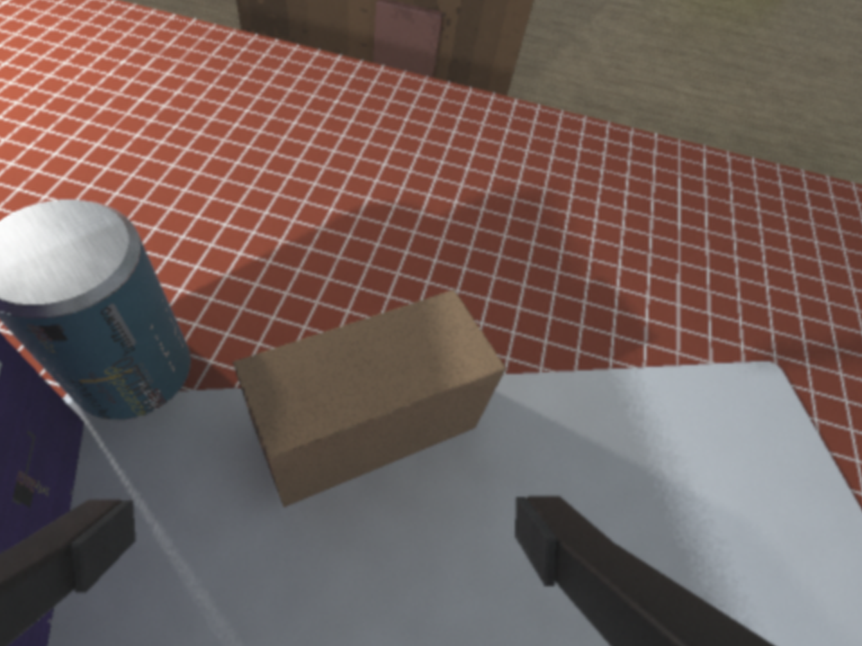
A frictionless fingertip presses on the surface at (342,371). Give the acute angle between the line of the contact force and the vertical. ~0°
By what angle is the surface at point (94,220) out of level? ~0°
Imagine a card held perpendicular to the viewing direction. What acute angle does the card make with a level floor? ~38°
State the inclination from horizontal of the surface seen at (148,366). ~90°
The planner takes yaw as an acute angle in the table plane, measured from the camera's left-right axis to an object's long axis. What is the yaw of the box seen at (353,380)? ~28°
